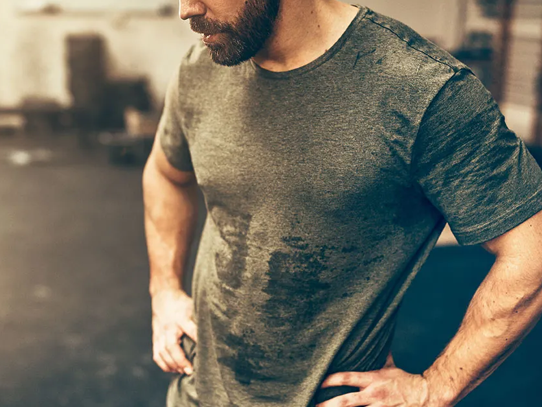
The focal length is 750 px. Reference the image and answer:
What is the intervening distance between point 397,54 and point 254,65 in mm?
200

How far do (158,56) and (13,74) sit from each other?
4.86ft

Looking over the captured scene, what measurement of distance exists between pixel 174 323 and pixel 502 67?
641 centimetres

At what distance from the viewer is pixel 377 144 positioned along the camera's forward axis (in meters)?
0.94

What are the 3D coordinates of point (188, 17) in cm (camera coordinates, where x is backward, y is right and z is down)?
(-100, -11, -25)

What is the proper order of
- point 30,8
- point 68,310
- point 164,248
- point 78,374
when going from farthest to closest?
point 30,8 > point 68,310 > point 78,374 > point 164,248

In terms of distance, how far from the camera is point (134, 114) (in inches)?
266

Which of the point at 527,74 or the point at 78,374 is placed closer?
the point at 78,374

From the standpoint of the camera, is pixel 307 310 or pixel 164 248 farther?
pixel 164 248

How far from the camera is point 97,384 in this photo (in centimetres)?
274

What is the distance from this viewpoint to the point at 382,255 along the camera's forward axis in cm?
101

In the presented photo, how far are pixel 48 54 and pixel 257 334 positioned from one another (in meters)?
7.18

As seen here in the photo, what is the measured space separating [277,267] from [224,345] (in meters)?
0.17

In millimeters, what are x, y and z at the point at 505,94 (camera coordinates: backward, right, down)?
(-7159, 2206, -1020)

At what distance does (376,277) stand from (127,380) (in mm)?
1971

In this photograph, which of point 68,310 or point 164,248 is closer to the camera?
point 164,248

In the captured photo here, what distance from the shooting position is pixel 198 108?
1114mm

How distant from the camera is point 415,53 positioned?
0.95 meters

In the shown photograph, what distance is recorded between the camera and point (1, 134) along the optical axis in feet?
24.1

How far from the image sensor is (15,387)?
2.69 meters

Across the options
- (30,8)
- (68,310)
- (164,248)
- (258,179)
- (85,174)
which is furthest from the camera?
(30,8)

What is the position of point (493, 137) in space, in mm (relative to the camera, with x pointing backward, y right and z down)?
(-907, 265, -79)

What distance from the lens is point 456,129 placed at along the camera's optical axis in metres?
0.91
